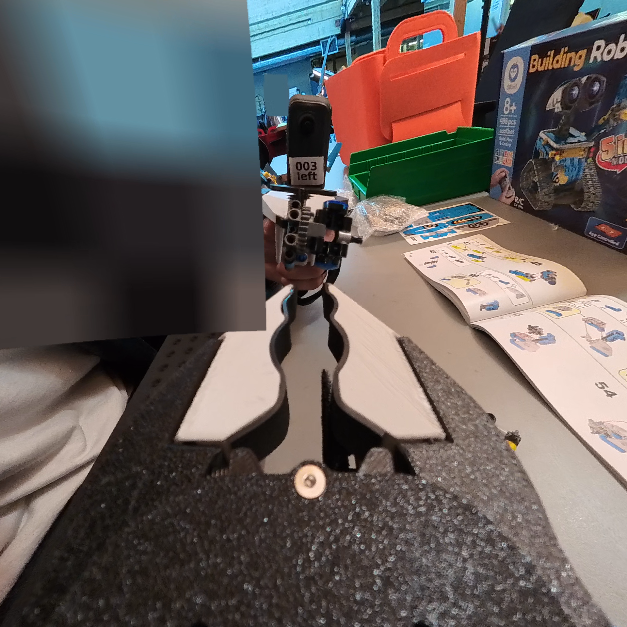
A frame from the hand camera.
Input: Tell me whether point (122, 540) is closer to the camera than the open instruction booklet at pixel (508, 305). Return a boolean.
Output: True
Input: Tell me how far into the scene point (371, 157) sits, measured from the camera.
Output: Approximately 27.0 inches.
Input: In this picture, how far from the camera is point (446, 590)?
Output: Approximately 1.5 inches.
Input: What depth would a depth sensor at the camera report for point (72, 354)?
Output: Approximately 12.5 inches.
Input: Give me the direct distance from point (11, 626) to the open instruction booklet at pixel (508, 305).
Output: Approximately 17.6 inches.
